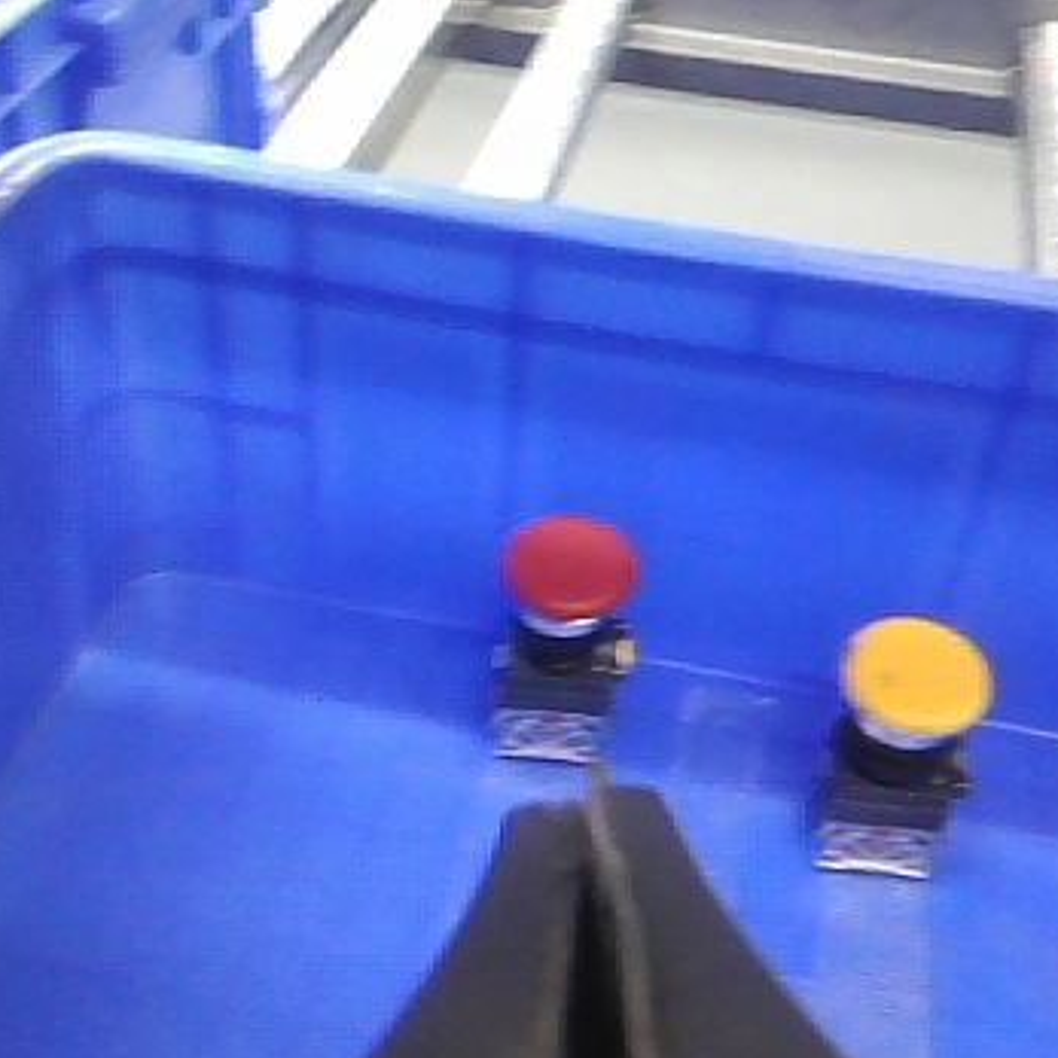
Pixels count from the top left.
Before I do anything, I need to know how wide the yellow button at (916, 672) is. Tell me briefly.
Just about 3.8 cm.
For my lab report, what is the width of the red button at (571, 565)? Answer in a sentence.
It's about 3.7 cm across.
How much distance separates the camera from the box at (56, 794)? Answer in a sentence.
I'd say 45.1 cm.
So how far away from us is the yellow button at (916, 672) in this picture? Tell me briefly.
40.4 cm or so.
